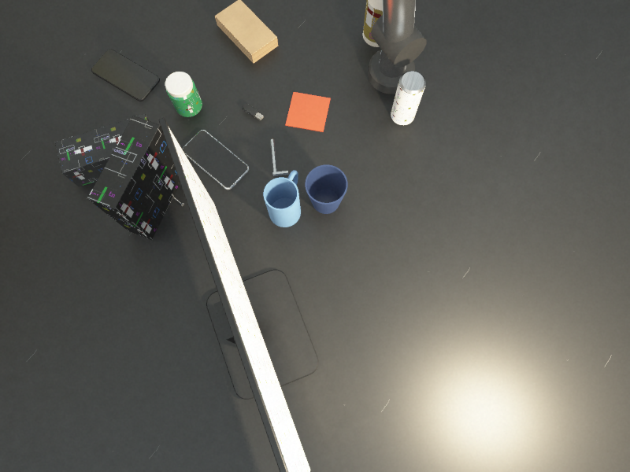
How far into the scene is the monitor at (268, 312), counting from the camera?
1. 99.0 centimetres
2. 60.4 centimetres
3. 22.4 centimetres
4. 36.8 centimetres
1
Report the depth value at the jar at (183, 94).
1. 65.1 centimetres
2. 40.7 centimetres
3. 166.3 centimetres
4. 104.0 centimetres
4
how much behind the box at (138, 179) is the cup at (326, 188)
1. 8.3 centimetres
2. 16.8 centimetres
2
